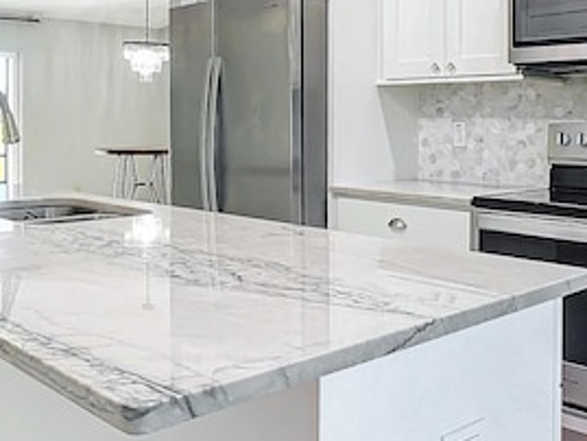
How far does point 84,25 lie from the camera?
929 cm

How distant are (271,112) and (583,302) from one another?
55.2 inches

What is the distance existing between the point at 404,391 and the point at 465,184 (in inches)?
91.8

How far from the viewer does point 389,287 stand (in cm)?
136

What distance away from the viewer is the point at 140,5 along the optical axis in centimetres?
869

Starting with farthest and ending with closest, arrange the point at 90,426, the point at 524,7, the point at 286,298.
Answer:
1. the point at 524,7
2. the point at 90,426
3. the point at 286,298

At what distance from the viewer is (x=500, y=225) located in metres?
2.76

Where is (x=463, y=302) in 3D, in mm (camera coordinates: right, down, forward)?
(264, 122, 1253)

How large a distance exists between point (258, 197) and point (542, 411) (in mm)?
1980

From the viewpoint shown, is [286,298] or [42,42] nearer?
[286,298]

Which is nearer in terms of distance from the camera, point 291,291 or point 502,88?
point 291,291

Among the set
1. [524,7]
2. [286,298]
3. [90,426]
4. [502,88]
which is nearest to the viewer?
[286,298]

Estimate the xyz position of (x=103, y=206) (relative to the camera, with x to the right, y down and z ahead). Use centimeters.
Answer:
(-64, -5, 266)

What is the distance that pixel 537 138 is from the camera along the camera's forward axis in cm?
324

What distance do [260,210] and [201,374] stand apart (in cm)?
242

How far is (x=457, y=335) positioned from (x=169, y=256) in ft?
2.13

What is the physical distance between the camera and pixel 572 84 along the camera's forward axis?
10.1ft

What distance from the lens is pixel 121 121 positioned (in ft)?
32.2

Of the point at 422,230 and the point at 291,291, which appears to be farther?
the point at 422,230

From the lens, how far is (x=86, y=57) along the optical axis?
369 inches

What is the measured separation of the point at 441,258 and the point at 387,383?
49 centimetres

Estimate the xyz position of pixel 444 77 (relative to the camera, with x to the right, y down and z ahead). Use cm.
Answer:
(62, -59, 316)

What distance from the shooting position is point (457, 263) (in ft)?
5.19
